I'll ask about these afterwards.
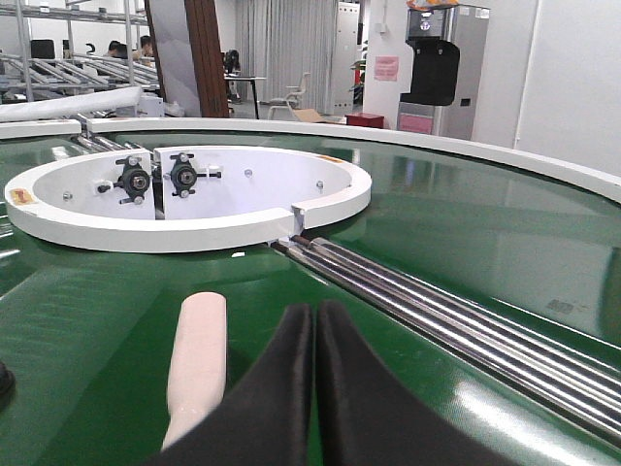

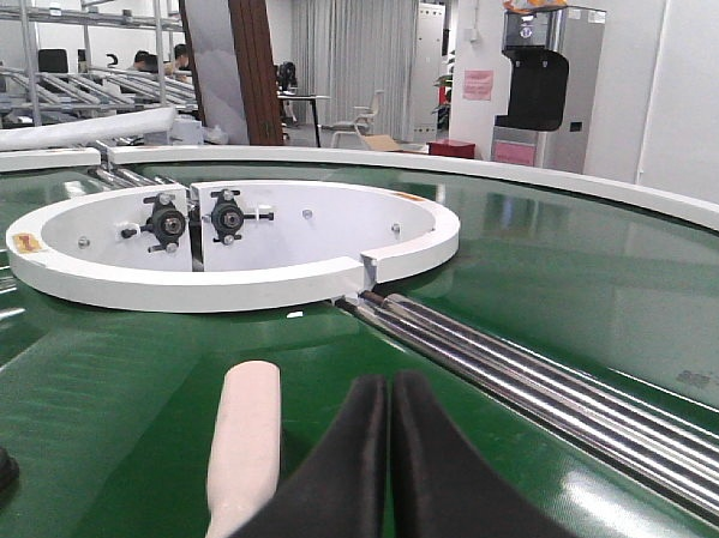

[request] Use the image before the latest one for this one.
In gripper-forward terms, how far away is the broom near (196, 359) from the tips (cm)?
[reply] Approx. 17.0 centimeters
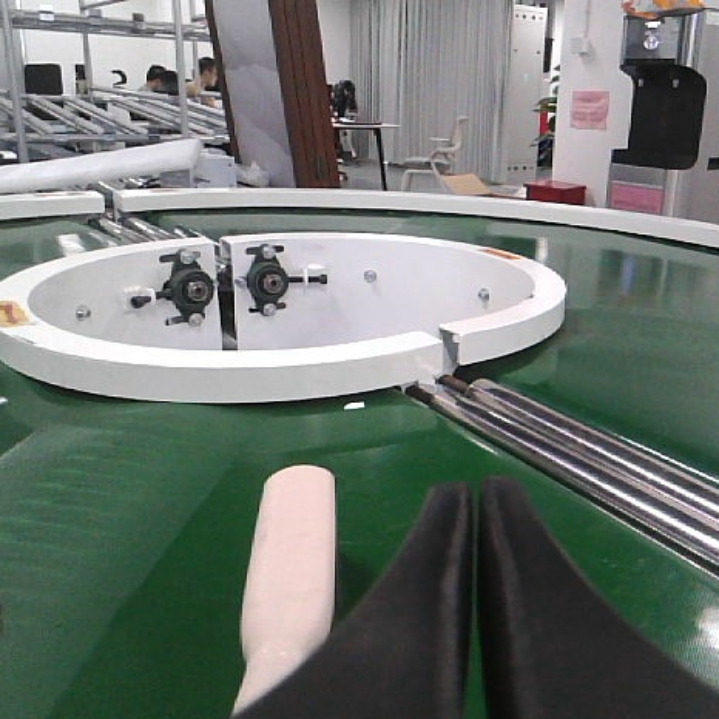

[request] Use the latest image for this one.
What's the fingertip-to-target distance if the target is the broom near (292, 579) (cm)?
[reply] Approx. 22.6 centimeters
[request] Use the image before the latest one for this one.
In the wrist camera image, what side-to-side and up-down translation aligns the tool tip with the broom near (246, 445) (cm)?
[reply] 7.5 centimeters left; 13.8 centimeters down
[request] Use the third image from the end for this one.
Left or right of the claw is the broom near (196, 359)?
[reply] Left
